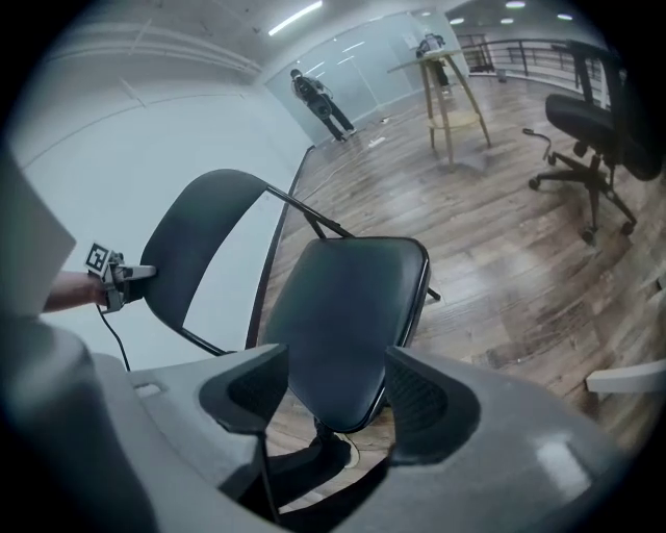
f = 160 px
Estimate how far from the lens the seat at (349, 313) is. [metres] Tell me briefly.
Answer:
Looking through the camera, the seat at (349, 313) is about 0.290 m away.
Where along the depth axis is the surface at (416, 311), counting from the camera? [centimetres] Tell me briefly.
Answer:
The camera sees the surface at (416, 311) at a depth of 23.7 cm.
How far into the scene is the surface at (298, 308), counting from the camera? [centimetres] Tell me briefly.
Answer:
Looking through the camera, the surface at (298, 308) is about 38.7 cm away.
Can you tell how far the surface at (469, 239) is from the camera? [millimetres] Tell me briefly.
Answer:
The z-distance from the camera to the surface at (469, 239) is 580 mm.
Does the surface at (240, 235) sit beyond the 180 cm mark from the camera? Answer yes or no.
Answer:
No
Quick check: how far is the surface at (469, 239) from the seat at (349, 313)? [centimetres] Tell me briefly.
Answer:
The real-world distance between the surface at (469, 239) and the seat at (349, 313) is approximately 68.9 cm.
